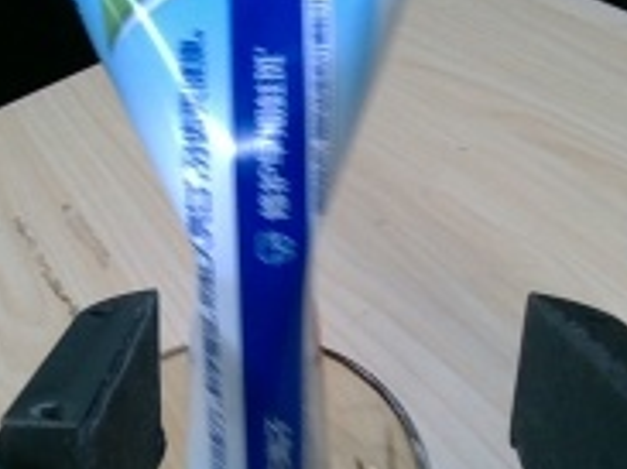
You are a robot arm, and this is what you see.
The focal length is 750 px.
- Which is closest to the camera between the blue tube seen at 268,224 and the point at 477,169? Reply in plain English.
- In this photo, of the blue tube seen at 268,224 and the point at 477,169, the one closer to the camera is the blue tube seen at 268,224.
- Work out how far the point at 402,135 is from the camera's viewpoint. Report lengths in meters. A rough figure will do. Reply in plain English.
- Along the camera's viewing axis, the point at 402,135 is 0.38 meters out.
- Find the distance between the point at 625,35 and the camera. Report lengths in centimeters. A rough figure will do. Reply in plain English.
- The point at 625,35 lies at roughly 41 centimeters from the camera.
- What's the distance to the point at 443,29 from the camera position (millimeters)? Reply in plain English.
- From the lens, the point at 443,29 is about 442 millimeters away.
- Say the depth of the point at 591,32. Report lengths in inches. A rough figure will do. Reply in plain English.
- The range from the camera to the point at 591,32 is 17 inches.
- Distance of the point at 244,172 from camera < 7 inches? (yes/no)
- Yes
